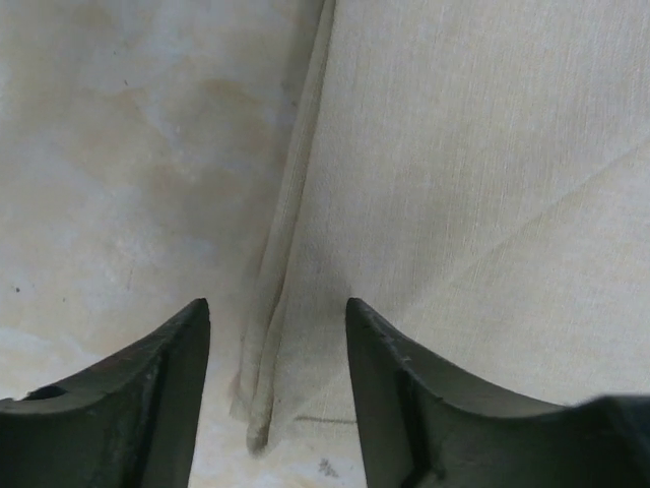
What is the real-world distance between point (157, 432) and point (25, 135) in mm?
113

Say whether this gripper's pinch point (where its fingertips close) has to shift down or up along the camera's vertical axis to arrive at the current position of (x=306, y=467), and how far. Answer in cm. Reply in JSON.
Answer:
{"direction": "down", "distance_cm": 7.5}

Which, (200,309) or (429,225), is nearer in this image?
(200,309)

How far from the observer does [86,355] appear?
0.157 meters

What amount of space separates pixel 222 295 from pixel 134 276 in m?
0.033

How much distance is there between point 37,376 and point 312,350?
105 millimetres

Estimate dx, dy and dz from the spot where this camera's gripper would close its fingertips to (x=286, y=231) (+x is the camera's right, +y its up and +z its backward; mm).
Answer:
(2, 26, -15)

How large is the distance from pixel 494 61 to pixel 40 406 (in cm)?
17.4

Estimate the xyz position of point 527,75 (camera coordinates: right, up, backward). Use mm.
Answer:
(76, 63, -171)

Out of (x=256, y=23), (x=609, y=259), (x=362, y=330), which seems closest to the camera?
(x=362, y=330)

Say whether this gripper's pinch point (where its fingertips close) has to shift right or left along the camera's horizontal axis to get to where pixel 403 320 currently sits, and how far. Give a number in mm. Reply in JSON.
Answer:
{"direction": "right", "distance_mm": 48}

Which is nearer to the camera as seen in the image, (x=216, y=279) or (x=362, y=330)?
(x=362, y=330)

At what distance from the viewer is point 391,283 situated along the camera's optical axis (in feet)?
0.582

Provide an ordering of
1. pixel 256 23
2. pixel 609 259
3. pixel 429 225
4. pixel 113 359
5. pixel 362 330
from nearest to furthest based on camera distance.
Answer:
pixel 113 359 → pixel 362 330 → pixel 256 23 → pixel 429 225 → pixel 609 259

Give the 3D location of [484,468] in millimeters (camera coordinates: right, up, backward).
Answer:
(19, -27, -54)

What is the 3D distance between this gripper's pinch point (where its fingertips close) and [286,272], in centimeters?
2.2

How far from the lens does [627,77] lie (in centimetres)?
18.0

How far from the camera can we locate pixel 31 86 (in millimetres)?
134

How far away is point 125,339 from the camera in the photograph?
0.159 meters

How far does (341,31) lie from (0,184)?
12.7 cm

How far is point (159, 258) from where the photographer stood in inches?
6.10

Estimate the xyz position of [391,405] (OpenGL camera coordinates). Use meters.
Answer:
(0.013, -0.031, -0.086)

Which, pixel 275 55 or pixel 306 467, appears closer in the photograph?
pixel 275 55

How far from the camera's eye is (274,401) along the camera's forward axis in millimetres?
178

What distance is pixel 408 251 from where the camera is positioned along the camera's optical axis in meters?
0.176

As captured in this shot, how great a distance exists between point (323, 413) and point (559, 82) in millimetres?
160

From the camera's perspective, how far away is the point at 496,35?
164 mm
